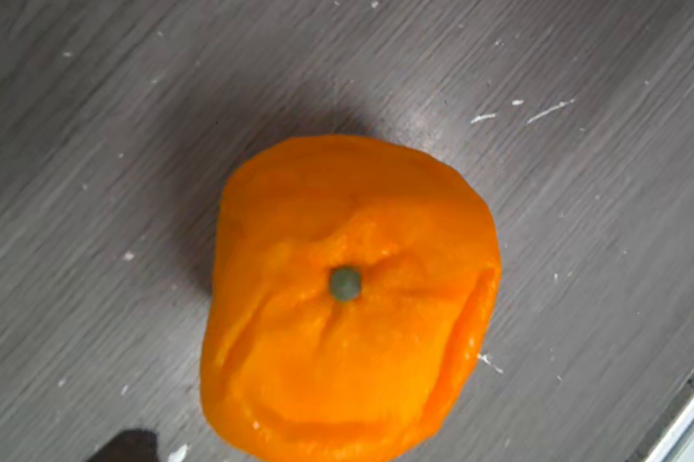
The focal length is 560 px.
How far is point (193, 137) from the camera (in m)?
0.145
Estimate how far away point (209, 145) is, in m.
0.147
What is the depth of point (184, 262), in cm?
15.2
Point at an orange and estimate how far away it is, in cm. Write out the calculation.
Pixel: (360, 262)
Edge pixels: (213, 289), (487, 324)
Span in pixels = √((487 - 213)² + (324 - 289)²) = 276 px
Physical span ≈ 5.7 cm
Distance = focal length × physical span / span in pixels = 560 × 5.7 / 276 = 11.6 cm
